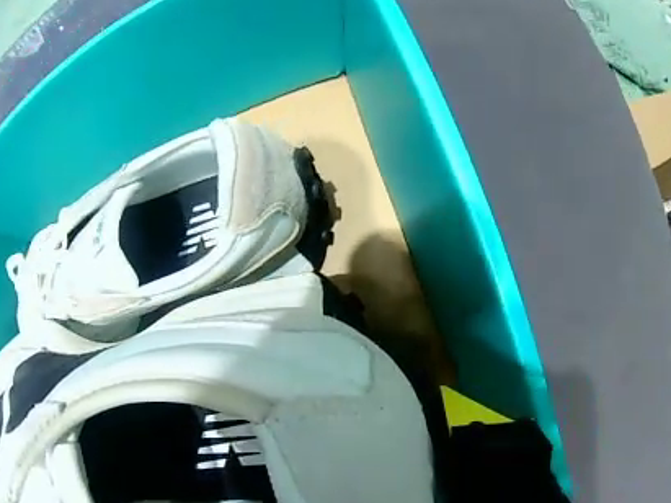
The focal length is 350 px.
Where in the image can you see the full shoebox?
(423,167)

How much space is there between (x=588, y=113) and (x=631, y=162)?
68 mm

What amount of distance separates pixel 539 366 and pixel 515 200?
177 millimetres

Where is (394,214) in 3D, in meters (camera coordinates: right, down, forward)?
(0.041, -0.026, 0.244)

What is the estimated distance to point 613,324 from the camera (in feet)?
0.766

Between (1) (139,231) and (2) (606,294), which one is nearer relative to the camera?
(1) (139,231)

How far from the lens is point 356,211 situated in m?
0.246

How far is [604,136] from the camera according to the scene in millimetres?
244

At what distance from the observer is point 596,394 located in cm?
23.1

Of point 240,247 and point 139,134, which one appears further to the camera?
point 139,134

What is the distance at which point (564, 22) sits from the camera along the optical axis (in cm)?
25.2

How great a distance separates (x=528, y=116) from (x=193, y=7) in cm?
26.6

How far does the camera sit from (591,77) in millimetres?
247

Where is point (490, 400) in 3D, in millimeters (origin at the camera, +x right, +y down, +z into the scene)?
(82, 83, 164)

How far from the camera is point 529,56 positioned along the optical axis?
0.251 m

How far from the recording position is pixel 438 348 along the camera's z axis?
236 mm

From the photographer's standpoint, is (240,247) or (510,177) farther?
(510,177)

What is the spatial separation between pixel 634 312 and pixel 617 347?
0.126 feet
